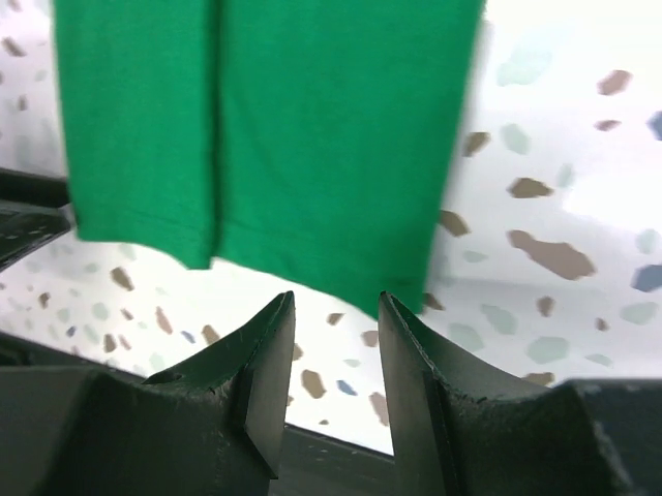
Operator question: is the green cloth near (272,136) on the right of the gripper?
no
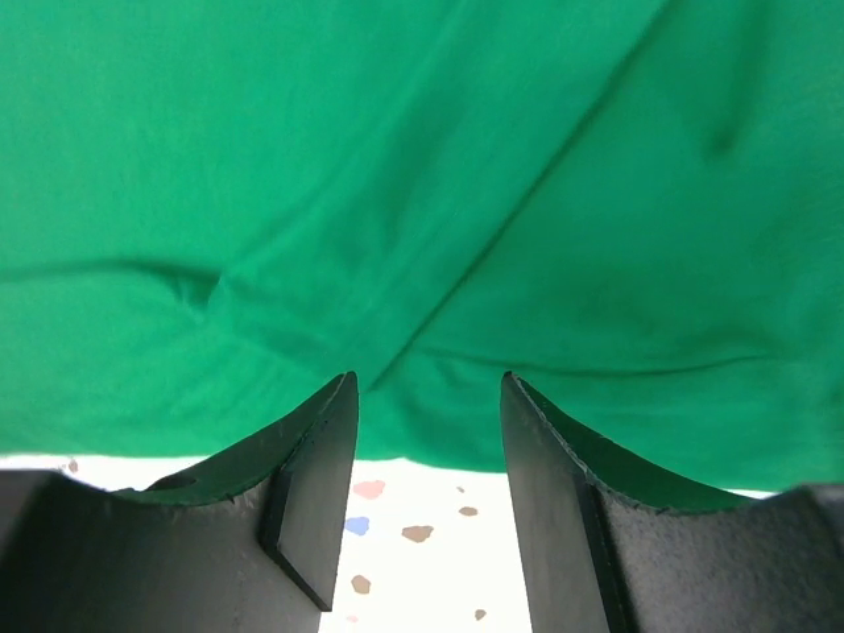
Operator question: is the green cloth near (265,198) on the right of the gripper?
no
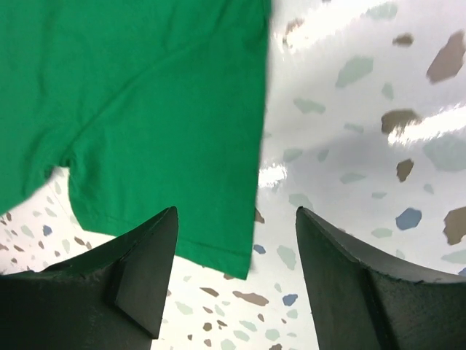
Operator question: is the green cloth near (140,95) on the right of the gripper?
no
